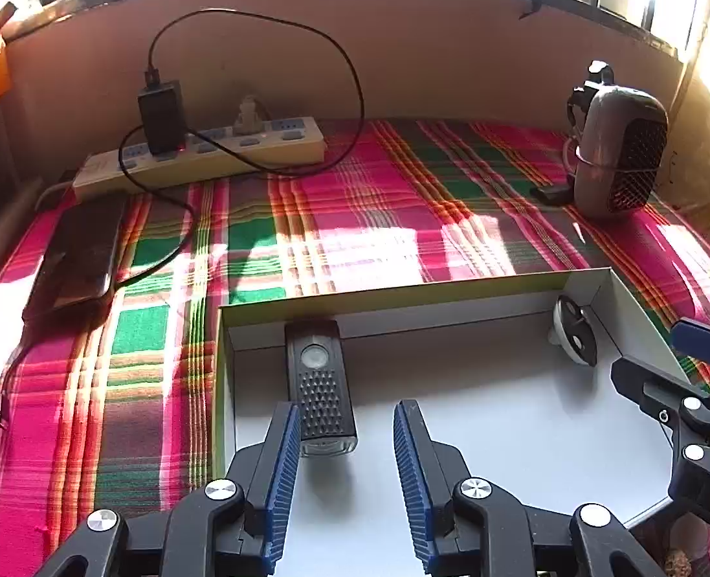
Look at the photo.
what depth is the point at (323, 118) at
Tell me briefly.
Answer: 469 millimetres, roughly.
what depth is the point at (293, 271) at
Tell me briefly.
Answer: 257 millimetres, roughly.
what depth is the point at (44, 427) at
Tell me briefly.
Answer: 162 millimetres, roughly.
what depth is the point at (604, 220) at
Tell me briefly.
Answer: 340 millimetres, roughly.
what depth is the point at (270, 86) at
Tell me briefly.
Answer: 425 millimetres, roughly.
